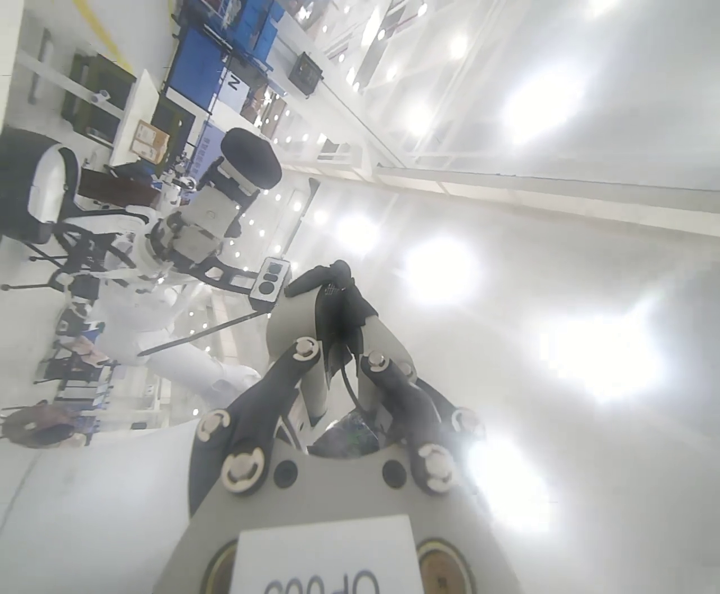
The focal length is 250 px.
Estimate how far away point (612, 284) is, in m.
1.71
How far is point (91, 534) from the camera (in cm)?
26.4
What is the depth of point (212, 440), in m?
0.07
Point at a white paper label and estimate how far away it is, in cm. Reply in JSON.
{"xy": [371, 556], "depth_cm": 4.8}
